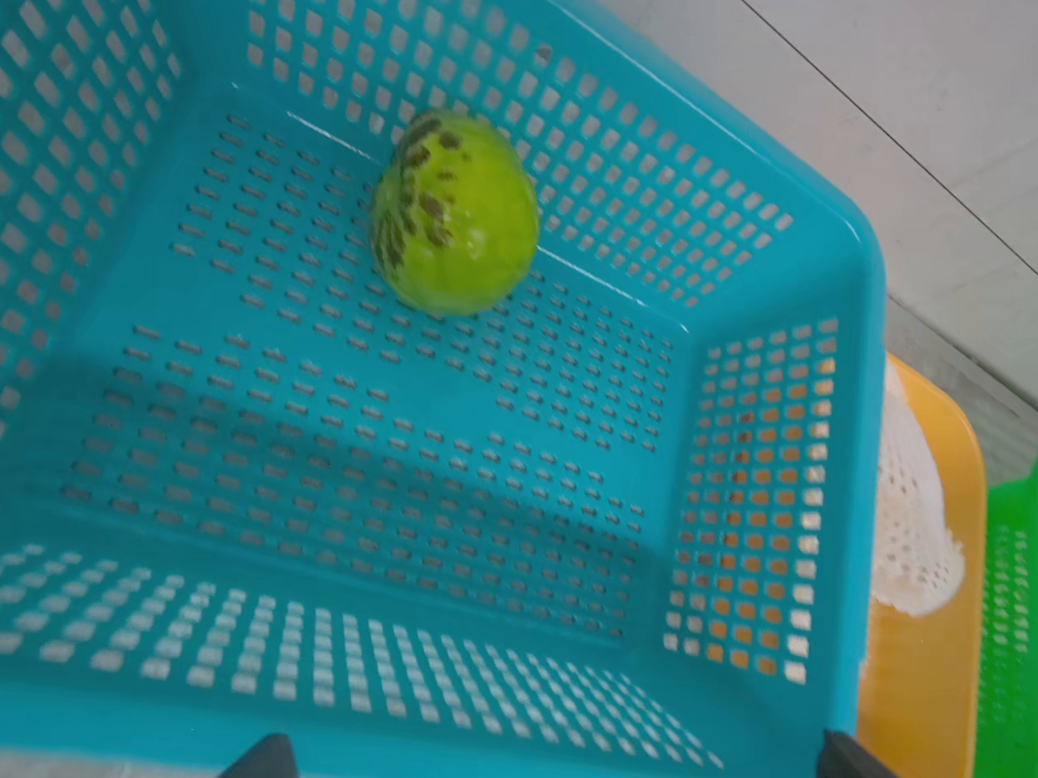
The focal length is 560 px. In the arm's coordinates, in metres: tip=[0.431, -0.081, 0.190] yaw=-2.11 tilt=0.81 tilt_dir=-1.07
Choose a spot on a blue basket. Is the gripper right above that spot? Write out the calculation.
Blue basket: at (340, 740)
Spot straight below the gripper: (412, 658)
Offset right in the picture: about -0.027 m
Offset up in the picture: about -0.011 m
Picture right, in the arm's axes = (cos(yaw), sin(yaw)) = (cos(-2.11), sin(-2.11)) = (-0.513, -0.858)
Picture up, in the arm's axes = (-sin(yaw), cos(yaw)) = (0.858, -0.513)
Move = offset right * picture right + offset up * picture up = -0.027 * (-0.513, -0.858) + (-0.011) * (0.858, -0.513) = (0.004, 0.029) m
Target = tip + move = (0.431, -0.081) + (0.004, 0.029) = (0.435, -0.052) m
Distance to move = sqrt(0.004^2 + 0.029^2) = 0.029 m
Lined up (within 0.02 m)? 0.029 >= 0.02, so no
